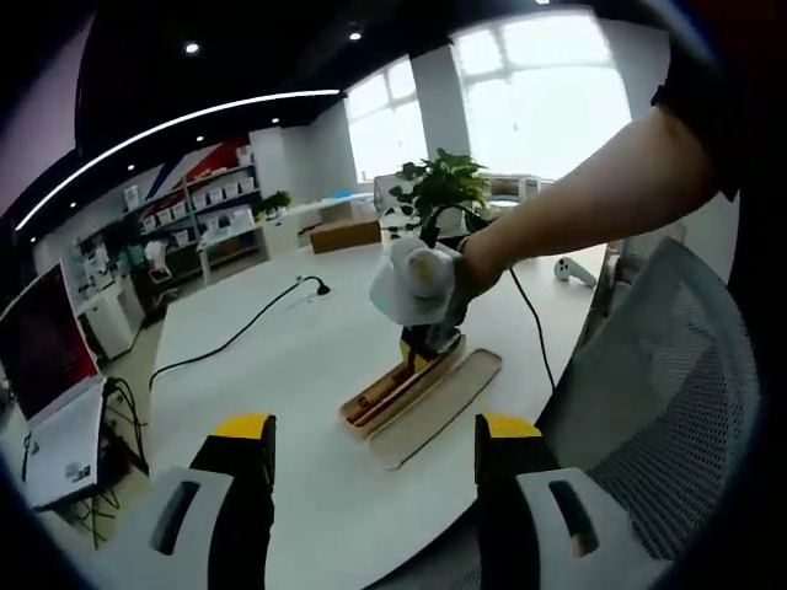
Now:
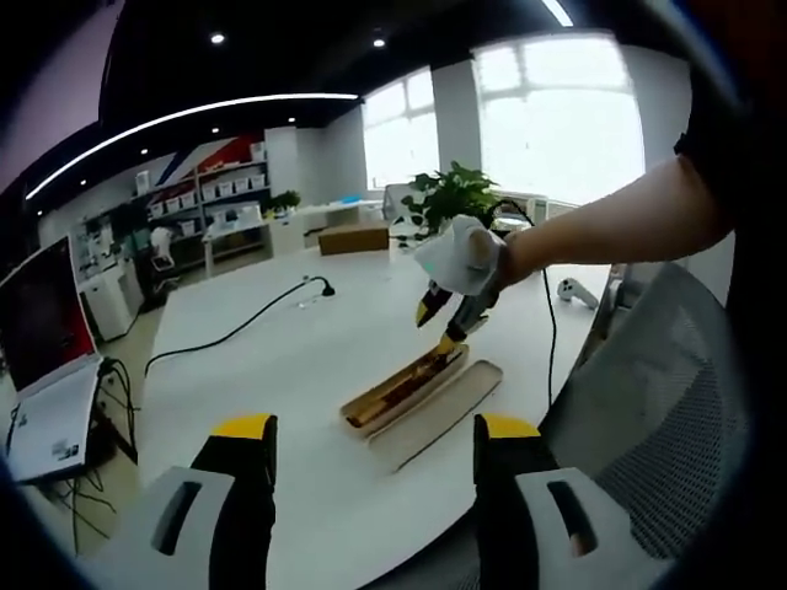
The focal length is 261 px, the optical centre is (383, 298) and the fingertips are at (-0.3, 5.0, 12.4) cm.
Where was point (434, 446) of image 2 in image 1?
[435, 440]
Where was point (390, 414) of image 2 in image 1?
[390, 411]
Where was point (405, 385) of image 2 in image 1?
[403, 380]
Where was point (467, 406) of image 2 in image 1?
[467, 397]
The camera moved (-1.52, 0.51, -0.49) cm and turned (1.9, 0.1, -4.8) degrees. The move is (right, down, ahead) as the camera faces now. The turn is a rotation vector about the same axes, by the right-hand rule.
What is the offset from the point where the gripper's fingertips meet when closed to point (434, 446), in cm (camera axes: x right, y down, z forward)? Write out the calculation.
Match in image 1: (435, 440)
Lens distortion: too large to triangulate
Depth by eye ≈ 28.5 cm
Right of the camera ≈ 6.4 cm
Down from the camera ≈ 18.5 cm
From the fingertips = (right, down, depth) - fingertips = (6.4, 18.5, 28.5) - (-0.3, 5.0, 12.4) = (6.7, 13.5, 16.1) cm
Would the fingertips close on that exact spot? no
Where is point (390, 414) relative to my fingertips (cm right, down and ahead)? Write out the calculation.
Match in image 1: (390, 411)
Lens distortion: too large to triangulate
Depth by eye ≈ 32.9 cm
Right of the camera ≈ 0.9 cm
Down from the camera ≈ 15.8 cm
From the fingertips = (right, down, depth) - fingertips = (0.9, 15.8, 32.9) - (-0.3, 5.0, 12.4) = (1.2, 10.8, 20.5) cm
Would the fingertips close on that exact spot? no
